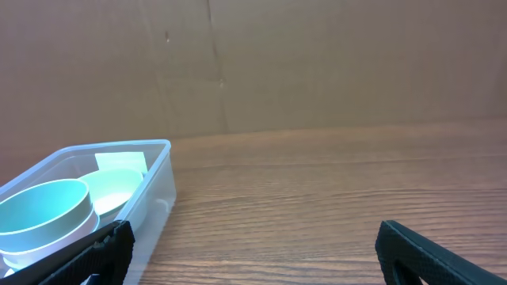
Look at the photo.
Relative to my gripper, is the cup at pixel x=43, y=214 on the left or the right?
left
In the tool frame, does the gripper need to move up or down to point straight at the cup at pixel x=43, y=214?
down
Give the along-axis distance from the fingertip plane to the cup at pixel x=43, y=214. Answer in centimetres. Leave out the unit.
13.1
